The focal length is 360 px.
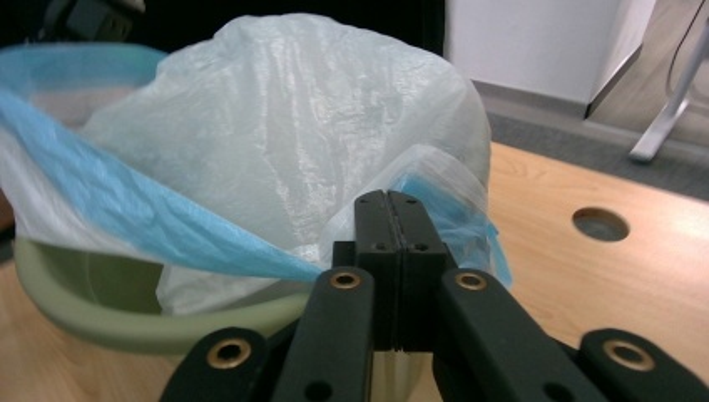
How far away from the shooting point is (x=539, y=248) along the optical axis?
35.0 centimetres

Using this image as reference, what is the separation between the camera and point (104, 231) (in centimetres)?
13.2

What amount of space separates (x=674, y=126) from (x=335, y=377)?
6.427ft

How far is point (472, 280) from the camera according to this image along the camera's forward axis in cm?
7.2

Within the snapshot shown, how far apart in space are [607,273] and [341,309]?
0.345 m

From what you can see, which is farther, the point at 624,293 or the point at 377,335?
the point at 624,293

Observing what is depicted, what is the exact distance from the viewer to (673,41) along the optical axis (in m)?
2.030

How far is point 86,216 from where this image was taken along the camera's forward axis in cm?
13.2

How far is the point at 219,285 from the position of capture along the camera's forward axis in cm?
15.0

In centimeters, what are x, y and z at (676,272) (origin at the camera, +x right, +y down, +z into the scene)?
(27.9, 6.2, 31.2)

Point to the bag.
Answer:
(276, 126)

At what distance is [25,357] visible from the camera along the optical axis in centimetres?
33.5

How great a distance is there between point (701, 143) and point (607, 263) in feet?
5.056

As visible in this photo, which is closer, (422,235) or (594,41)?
(422,235)

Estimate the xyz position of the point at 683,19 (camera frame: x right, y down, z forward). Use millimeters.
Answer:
(2033, -1117, 2239)

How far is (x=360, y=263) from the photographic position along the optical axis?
0.080m

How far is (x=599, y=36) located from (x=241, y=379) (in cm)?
180.2

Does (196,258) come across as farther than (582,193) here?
No
